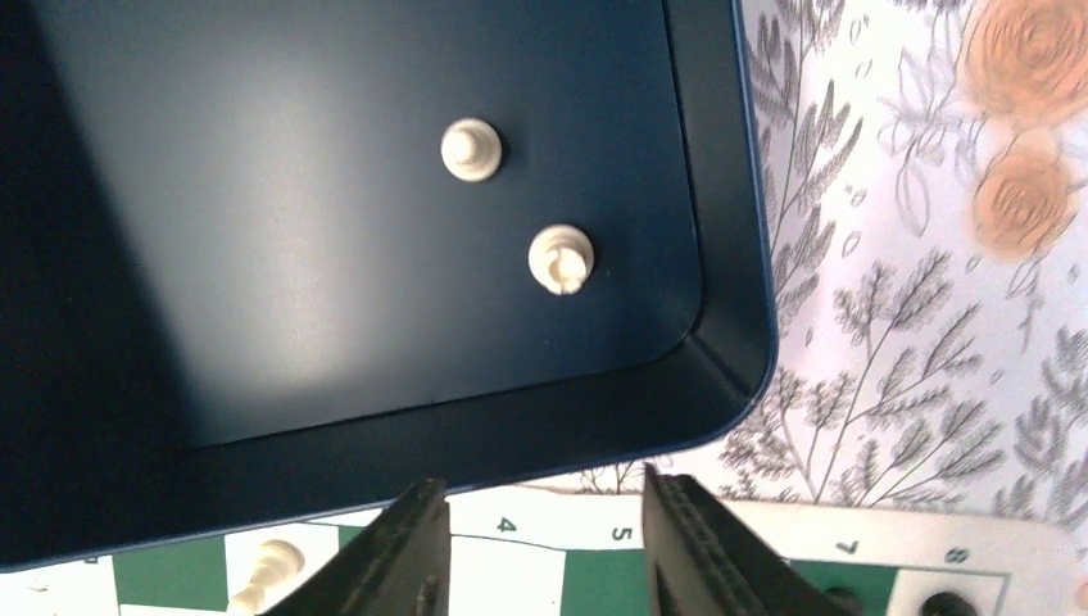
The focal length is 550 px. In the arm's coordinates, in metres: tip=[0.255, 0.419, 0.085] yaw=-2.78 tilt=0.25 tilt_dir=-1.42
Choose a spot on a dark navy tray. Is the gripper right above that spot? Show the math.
Dark navy tray: at (289, 339)
Where the gripper would land: (548, 389)
Error right in the picture ≈ -0.077 m
Error up in the picture ≈ 0.014 m
Picture right, in the arm's axes = (cos(yaw), sin(yaw)) = (cos(-2.78), sin(-2.78)) = (-0.935, -0.354)
Picture up, in the arm's axes = (-sin(yaw), cos(yaw)) = (0.354, -0.935)
Move = error right · picture right + error up · picture up = -0.077 · (-0.935, -0.354) + 0.014 · (0.354, -0.935) = (0.077, 0.014) m
New position = tip + move = (0.255, 0.419) + (0.077, 0.014) = (0.332, 0.433) m
Length of the move = √(0.077² + 0.014²) = 0.078 m
Lined up (within 0.02 m)? 0.078 ≥ 0.02, so no
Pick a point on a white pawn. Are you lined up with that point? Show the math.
White pawn: at (281, 561)
Where the gripper would land: (548, 389)
Error right in the picture ≈ -0.087 m
Error up in the picture ≈ -0.060 m
Picture right, in the arm's axes = (cos(yaw), sin(yaw)) = (cos(-2.78), sin(-2.78)) = (-0.935, -0.354)
Picture up, in the arm's axes = (-sin(yaw), cos(yaw)) = (0.354, -0.935)
Move = error right · picture right + error up · picture up = -0.087 · (-0.935, -0.354) + (-0.060) · (0.354, -0.935) = (0.060, 0.087) m
New position = tip + move = (0.255, 0.419) + (0.060, 0.087) = (0.315, 0.506) m
Length of the move = √(0.060² + 0.087²) = 0.106 m
Lined up (within 0.02 m)? 0.106 ≥ 0.02, so no
